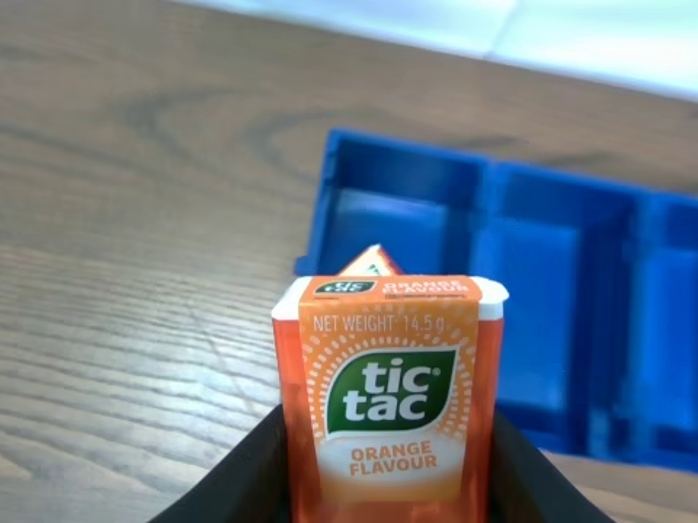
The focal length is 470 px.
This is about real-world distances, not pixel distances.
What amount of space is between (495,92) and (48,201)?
342mm

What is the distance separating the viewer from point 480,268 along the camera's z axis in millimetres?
260

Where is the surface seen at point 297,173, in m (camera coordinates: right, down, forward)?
(-0.037, -0.065, 0.353)

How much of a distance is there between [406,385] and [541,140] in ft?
1.160

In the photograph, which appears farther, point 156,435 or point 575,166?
point 575,166

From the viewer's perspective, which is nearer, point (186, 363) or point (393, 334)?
point (393, 334)

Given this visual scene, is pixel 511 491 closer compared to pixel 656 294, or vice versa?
pixel 511 491

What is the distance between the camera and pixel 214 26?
1.213ft

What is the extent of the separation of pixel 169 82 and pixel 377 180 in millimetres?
176

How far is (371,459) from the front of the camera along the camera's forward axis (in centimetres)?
7.3

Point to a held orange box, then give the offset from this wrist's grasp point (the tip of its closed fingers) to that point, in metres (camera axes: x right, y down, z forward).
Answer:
(390, 392), offset (0.000, -0.016, -0.026)

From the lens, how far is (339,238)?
1.115 ft

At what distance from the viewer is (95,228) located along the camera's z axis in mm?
338

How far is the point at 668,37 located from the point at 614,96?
0.187ft

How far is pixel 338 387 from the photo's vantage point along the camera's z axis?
0.071 metres

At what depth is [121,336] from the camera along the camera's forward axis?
32.6 cm

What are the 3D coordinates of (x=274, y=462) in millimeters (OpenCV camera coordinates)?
(-11, 30, 71)

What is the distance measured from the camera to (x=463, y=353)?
6.9cm
